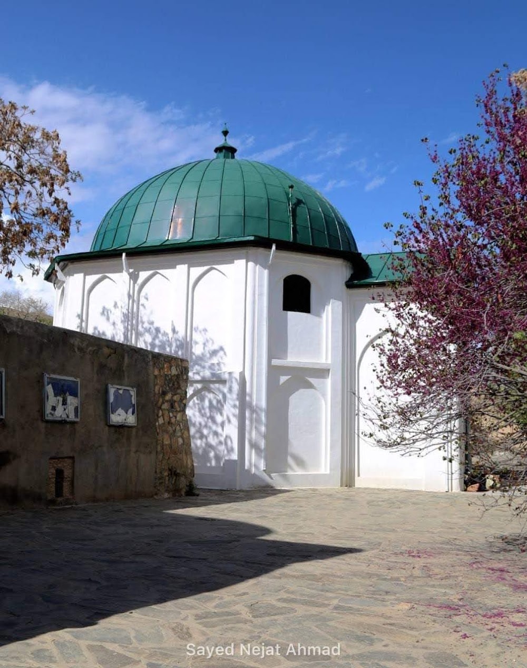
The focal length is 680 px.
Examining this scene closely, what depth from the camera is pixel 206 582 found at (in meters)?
5.72

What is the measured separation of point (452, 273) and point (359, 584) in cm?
325

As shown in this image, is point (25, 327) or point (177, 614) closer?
point (177, 614)

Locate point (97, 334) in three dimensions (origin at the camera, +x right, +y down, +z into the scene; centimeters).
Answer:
(-444, 1, 1831)

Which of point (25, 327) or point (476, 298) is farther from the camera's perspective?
point (25, 327)

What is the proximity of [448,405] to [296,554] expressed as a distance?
2.41 meters

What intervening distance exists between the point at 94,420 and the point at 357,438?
8.33m

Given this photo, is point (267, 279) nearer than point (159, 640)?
No

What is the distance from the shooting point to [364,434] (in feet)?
26.0

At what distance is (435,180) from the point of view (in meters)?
7.57

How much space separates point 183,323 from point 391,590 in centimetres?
1226

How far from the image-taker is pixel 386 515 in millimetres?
11320

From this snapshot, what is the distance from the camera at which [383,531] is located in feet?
30.0

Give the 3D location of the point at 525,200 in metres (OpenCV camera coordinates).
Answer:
(2.60, -1.33, 6.80)

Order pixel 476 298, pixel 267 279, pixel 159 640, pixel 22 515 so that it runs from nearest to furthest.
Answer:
pixel 159 640, pixel 476 298, pixel 22 515, pixel 267 279

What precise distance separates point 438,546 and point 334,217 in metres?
12.4

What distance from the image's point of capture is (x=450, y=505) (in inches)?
520

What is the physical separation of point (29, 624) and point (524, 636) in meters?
3.14

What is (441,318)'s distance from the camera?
7.60m

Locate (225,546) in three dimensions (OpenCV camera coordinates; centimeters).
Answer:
(-42, 235, 758)

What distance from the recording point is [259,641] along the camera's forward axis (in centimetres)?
416

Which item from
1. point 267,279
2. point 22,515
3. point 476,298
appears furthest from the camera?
point 267,279

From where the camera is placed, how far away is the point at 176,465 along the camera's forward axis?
13133 millimetres
